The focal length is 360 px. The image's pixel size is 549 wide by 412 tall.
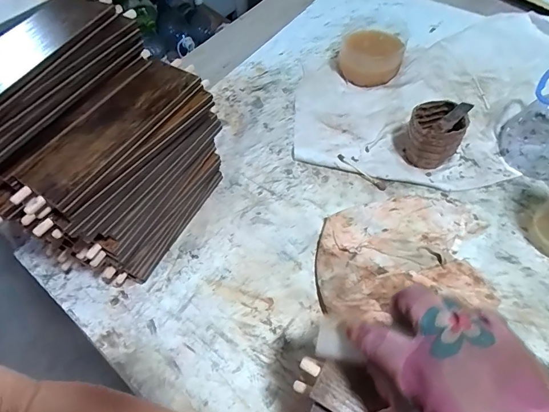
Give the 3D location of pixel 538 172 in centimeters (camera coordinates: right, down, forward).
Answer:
(35.7, -4.6, 48.7)

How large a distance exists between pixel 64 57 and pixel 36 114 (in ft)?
0.183

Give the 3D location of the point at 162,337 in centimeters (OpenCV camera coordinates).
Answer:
(-12.9, 15.1, 41.4)

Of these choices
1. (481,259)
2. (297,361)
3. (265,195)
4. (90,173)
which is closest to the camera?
(90,173)

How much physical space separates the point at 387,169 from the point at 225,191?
9.22 inches

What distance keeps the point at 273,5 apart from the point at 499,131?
0.507 meters

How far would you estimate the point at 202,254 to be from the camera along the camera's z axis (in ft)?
1.536

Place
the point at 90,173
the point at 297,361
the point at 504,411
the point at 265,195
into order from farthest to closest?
the point at 265,195 → the point at 297,361 → the point at 90,173 → the point at 504,411

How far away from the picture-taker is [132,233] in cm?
39.4

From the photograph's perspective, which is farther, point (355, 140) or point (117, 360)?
point (355, 140)

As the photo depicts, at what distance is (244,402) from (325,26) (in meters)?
0.661

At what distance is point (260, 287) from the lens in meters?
0.437

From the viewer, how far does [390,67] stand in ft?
1.914

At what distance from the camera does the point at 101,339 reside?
0.421 m

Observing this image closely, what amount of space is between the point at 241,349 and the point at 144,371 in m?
0.108

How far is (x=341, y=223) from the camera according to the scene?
47.4cm

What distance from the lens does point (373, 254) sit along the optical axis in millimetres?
423

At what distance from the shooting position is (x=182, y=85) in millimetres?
363

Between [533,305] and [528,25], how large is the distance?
0.497m

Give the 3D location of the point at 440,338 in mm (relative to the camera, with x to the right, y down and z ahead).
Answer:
(91, 72, 196)

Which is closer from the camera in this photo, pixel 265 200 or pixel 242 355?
pixel 242 355

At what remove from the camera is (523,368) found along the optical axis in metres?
0.181

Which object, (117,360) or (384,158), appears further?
(384,158)
